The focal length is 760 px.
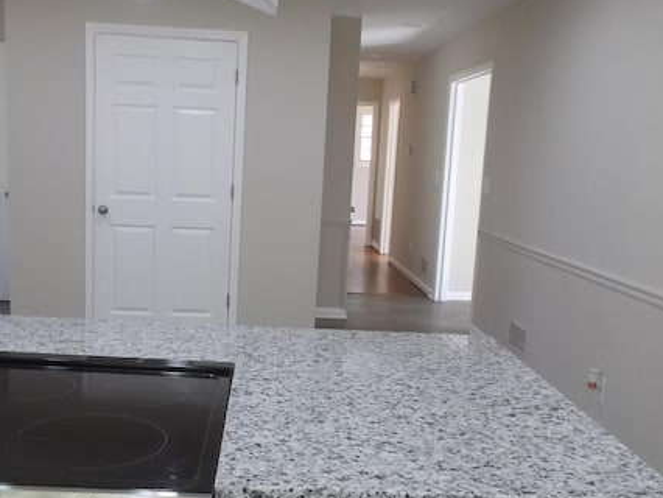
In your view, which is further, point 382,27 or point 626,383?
point 382,27

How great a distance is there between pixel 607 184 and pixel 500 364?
7.50ft

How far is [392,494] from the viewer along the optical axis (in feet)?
3.26

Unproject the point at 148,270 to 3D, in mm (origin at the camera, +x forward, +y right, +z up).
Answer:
(4759, -1168, -133)

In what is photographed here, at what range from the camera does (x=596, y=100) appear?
151 inches

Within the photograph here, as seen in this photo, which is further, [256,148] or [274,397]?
[256,148]

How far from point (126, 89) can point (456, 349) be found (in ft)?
11.3

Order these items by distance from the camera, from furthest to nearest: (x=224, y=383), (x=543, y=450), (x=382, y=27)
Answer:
1. (x=382, y=27)
2. (x=224, y=383)
3. (x=543, y=450)

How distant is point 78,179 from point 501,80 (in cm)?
292

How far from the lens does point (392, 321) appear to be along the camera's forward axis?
6135 mm

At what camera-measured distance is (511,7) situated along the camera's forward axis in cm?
523

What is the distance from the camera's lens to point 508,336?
4.96 m

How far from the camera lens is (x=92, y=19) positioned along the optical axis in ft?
14.8

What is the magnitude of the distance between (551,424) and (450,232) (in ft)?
19.0

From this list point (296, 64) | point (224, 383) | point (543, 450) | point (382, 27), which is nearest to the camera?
point (543, 450)

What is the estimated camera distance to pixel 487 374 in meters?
1.57

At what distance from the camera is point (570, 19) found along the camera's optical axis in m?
4.25

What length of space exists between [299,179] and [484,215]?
1.58 meters

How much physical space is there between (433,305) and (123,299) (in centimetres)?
310

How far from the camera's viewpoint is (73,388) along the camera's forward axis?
1.36m

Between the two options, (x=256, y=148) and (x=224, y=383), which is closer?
(x=224, y=383)

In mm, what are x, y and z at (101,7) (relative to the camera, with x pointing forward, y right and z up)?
(4521, -1375, 1446)

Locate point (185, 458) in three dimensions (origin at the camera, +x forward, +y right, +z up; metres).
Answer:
(1.06, -0.21, -0.30)
